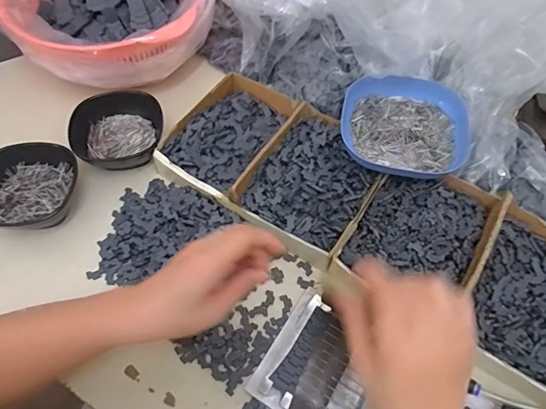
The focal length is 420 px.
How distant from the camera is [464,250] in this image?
16.87 inches

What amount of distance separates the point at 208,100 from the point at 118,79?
0.121 m

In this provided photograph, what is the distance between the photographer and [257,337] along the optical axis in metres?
0.421

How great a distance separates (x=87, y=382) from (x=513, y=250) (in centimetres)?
44.6

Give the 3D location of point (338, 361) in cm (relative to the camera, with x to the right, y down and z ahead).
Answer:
(6.2, 14.7, 39.4)

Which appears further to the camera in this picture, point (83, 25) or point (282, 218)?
point (83, 25)

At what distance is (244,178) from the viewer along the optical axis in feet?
1.483

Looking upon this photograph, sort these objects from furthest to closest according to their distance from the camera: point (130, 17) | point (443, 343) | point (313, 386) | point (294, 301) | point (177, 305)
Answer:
point (130, 17) → point (294, 301) → point (313, 386) → point (177, 305) → point (443, 343)

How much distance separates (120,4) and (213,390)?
0.473m

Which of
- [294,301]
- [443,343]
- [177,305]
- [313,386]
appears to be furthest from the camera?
[294,301]

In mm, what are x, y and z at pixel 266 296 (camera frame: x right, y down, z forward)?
(-7, 98, 445)

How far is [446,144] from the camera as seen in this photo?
0.482m

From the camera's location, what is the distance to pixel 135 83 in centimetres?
55.6

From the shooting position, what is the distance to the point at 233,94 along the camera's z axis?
56.3 cm

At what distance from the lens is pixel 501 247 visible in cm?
43.9

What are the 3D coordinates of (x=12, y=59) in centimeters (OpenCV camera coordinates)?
(-38.5, -21.4, 61.8)

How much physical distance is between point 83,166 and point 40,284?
145 millimetres

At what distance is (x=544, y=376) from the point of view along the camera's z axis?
0.377 metres

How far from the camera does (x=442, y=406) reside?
253mm

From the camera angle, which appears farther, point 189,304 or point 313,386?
point 313,386

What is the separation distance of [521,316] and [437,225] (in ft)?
0.378

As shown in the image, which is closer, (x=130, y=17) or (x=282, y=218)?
(x=282, y=218)

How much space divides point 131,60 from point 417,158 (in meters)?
0.360
